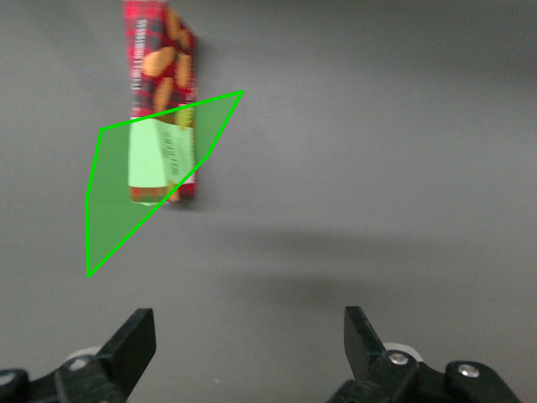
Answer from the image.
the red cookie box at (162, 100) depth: 0.369 meters
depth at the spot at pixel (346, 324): 0.143 meters
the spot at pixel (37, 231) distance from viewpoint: 0.474 meters
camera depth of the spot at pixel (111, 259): 0.474 meters
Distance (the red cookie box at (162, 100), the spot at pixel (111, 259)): 0.251 meters
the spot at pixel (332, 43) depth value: 0.424 meters
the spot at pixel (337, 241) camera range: 0.454 meters
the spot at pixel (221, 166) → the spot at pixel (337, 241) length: 0.192 meters
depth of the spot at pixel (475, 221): 0.441 meters
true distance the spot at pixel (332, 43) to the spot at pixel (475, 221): 0.308 meters
